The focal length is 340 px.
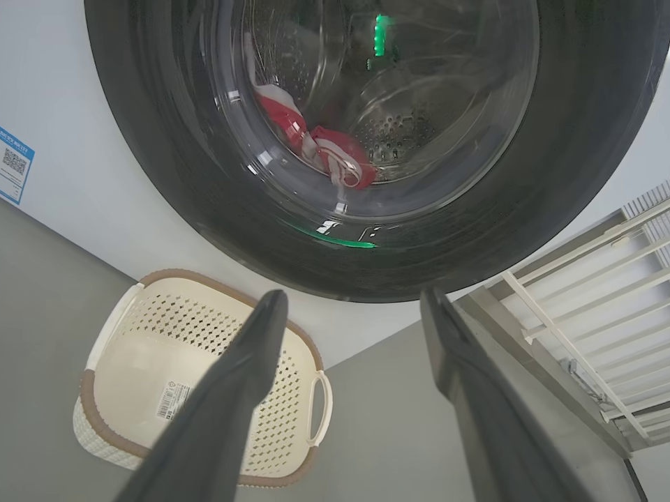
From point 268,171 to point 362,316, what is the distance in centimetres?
25.5

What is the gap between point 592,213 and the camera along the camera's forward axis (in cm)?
36.3

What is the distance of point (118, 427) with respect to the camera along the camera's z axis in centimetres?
42.2

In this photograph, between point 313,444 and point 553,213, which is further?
point 313,444

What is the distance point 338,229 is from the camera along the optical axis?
399 mm

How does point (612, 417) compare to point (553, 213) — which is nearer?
point (553, 213)

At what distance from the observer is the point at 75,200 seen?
451 millimetres

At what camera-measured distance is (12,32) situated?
329 mm

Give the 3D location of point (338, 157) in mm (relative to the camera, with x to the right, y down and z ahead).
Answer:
(6, -126, 456)

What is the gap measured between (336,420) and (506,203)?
540 millimetres

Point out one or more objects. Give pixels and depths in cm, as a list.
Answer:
- door (185, 181): 36.3 cm

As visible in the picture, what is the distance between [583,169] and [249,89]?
362mm

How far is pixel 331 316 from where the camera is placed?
1.723 feet

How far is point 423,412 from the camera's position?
35.27 inches

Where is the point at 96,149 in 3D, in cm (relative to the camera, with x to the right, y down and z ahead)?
(-27.6, -11.8, 39.9)

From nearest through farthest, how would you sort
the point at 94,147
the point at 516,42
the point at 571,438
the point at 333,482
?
the point at 516,42 → the point at 94,147 → the point at 333,482 → the point at 571,438

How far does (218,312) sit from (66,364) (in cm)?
18.9

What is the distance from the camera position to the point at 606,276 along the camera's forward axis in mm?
1172
